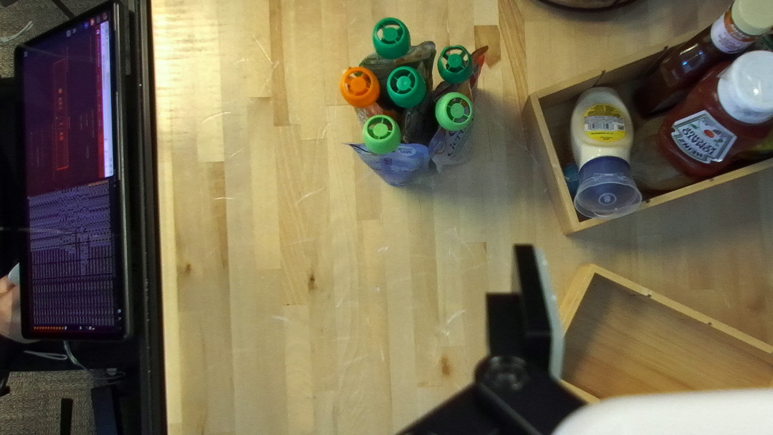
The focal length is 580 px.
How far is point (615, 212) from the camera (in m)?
0.561
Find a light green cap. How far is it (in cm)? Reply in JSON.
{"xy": [381, 130], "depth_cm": 49.0}
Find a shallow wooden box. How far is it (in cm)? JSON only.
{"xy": [550, 103], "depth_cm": 60.7}
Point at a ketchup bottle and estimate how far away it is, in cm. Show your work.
Location: (714, 126)
Opposite edges: (698, 83), (758, 142)
Span in the image = sqrt((758 - 698)**2 + (142 - 83)**2) = 84 px
Actual span ~ 7.2 cm
Distance = focal length * actual span / span in the image = 580 * 7.2 / 84 = 49.7 cm
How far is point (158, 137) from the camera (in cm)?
63.0
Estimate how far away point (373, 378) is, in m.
0.631
